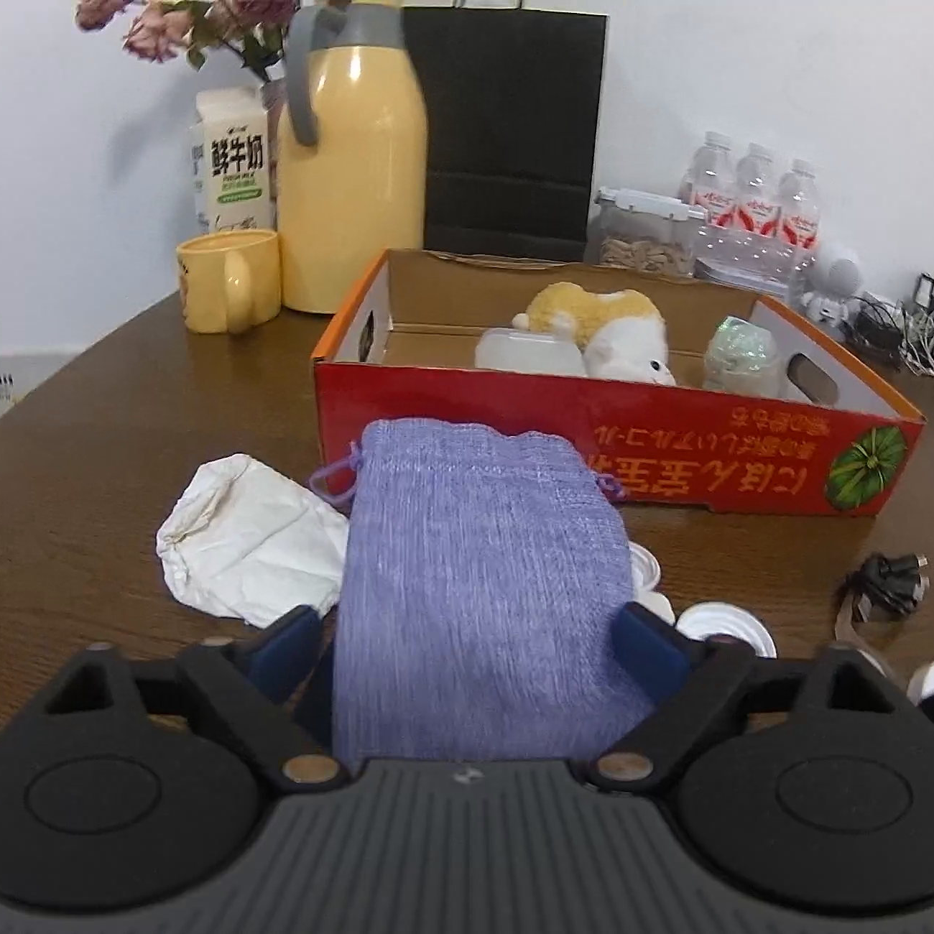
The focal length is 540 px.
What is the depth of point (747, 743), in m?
0.06
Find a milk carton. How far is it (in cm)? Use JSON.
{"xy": [228, 137], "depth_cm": 42.5}
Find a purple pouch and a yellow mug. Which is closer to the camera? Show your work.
Purple pouch: pixel (487, 578), depth: about 15.3 cm
Yellow mug: pixel (231, 270), depth: about 36.4 cm
Depths: 15.3 < 36.4
Answer: purple pouch
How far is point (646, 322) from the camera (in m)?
0.34
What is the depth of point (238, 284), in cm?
36.5
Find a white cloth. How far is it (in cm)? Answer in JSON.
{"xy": [248, 543], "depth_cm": 20.4}
